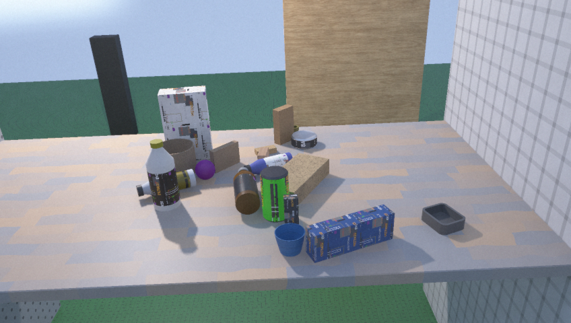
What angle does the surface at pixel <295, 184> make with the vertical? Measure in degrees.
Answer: 89
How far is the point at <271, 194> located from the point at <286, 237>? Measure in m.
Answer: 0.11
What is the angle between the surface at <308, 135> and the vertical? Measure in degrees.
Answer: 89
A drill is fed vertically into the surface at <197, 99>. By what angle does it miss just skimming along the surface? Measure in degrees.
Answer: 0
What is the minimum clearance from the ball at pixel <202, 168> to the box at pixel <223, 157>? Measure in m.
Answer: 0.01
